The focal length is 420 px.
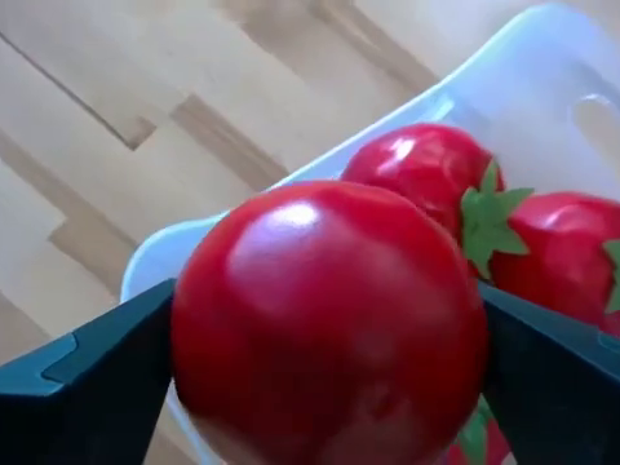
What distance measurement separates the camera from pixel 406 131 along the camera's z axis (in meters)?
0.163

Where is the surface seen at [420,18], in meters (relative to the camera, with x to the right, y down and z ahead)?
(0.064, -0.123, 0.245)

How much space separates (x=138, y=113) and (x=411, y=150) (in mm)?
137

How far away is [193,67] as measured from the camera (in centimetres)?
21.6

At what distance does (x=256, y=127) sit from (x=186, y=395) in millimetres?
159

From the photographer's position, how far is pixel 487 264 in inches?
6.28

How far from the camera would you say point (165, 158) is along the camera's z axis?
20.5 centimetres

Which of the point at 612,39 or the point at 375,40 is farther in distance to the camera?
the point at 612,39

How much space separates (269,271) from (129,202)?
0.147 m

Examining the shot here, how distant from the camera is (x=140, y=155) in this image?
203 mm

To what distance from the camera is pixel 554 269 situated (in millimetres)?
156

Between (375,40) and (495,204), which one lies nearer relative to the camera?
(495,204)

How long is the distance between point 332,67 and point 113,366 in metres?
0.201

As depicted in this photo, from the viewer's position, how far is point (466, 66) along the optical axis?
0.245 meters

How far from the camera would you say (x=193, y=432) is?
187mm

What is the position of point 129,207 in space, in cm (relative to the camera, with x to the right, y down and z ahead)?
(-8.7, -1.2, 19.8)

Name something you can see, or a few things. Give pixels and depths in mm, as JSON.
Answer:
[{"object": "red tomato", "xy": [328, 322], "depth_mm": 74}]

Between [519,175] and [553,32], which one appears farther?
[553,32]
